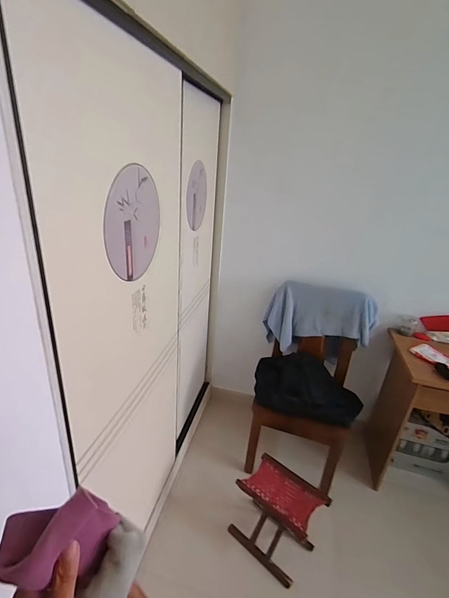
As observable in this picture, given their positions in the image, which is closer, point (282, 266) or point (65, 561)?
point (65, 561)

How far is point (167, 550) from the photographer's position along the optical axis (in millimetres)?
1395

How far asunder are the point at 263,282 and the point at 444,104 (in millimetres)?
1231

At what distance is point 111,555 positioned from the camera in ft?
1.059

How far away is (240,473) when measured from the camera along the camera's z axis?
1698 millimetres

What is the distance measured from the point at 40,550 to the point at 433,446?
2085 mm

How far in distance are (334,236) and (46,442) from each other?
153.2 centimetres

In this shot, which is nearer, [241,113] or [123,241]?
[123,241]

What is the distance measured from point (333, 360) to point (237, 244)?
832 millimetres

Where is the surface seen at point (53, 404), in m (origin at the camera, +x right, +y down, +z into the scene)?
(-0.332, 0.205, 0.615)

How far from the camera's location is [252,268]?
1.877m

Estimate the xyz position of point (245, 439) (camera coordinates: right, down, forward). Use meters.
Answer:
(0.109, 0.756, 1.760)

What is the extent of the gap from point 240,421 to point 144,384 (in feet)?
3.036

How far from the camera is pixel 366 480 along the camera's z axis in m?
1.908

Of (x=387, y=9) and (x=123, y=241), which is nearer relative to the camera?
(x=123, y=241)

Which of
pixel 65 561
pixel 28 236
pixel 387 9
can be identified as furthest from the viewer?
pixel 387 9

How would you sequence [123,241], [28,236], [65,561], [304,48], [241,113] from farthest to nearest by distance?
[241,113], [304,48], [123,241], [28,236], [65,561]

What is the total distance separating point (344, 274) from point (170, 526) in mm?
1470

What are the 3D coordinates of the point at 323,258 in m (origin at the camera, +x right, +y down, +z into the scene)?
(0.494, -0.201, 1.737)

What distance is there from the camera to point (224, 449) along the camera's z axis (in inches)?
70.63

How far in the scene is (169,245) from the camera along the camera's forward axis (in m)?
1.104

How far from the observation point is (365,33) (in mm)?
1386

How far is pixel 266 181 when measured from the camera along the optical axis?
5.951 ft
